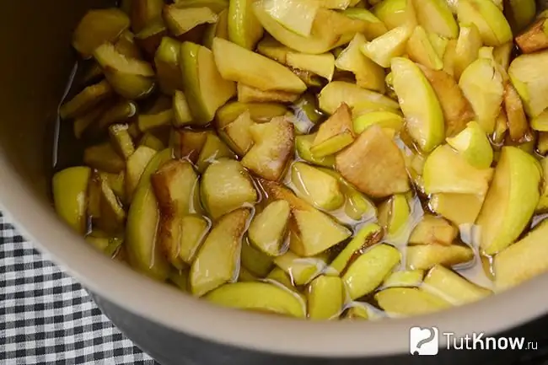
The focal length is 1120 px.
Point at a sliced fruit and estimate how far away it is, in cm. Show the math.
Location: (147, 226)
Endpoints: (145, 273), (155, 155)
Size in pixels = √((155 - 145)² + (273 - 155)²) = 118 px
Actual size ≈ 5.8 cm
Distance = focal length × actual size / size in pixels = 1120 × 5.8 / 118 = 55.1 cm
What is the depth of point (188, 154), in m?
0.59
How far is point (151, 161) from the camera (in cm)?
57.8
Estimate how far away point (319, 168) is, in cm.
58.1
